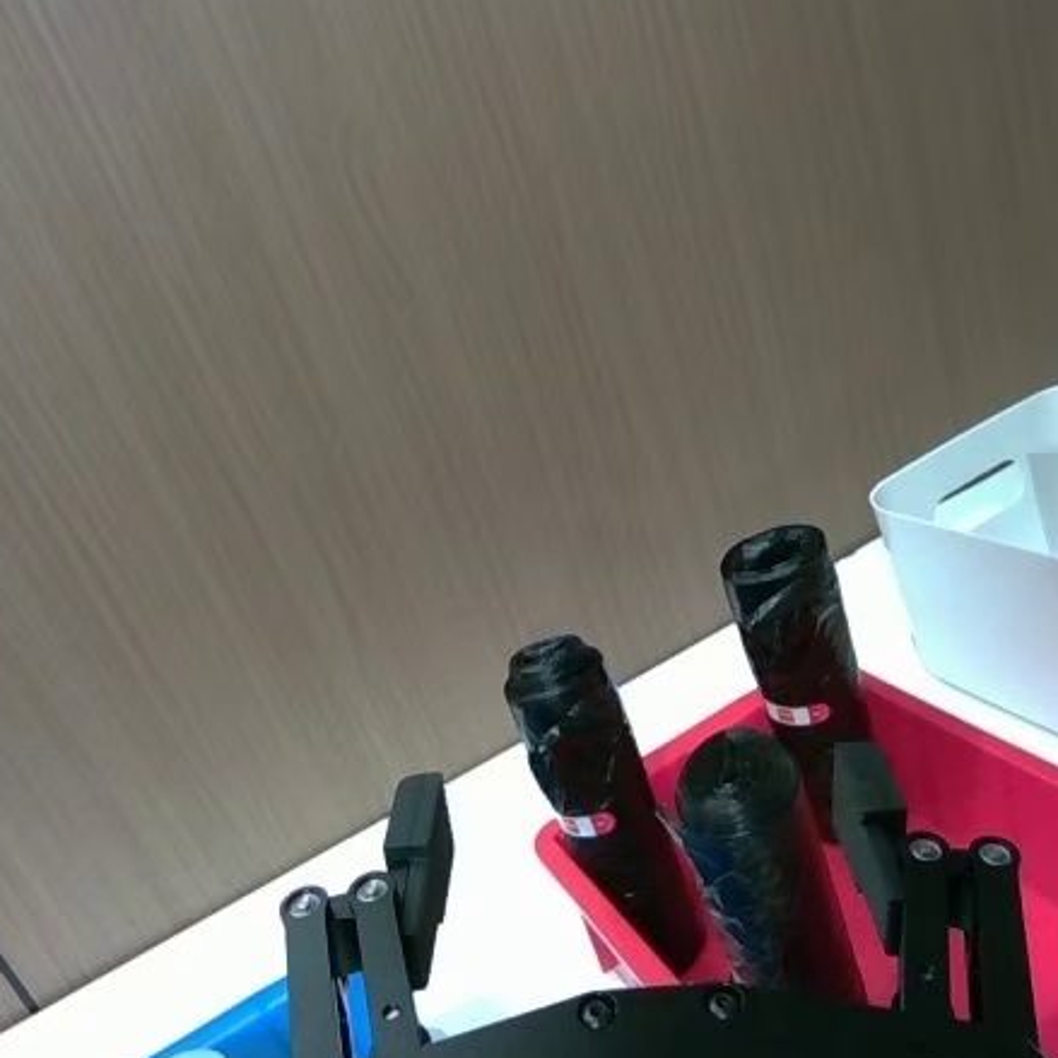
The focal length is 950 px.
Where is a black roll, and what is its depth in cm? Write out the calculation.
Location: (562, 697)
Edge pixels: (561, 825), (649, 790)
Apparent span = √((649 - 561)² + (825 - 790)²) = 95 px
Actual span ≈ 3.8 cm
Depth = focal length × actual span / apparent span = 950 × 3.8 / 95 = 38.0 cm
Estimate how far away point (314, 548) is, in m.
0.541
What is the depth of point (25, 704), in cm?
48.7
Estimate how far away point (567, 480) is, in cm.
60.5
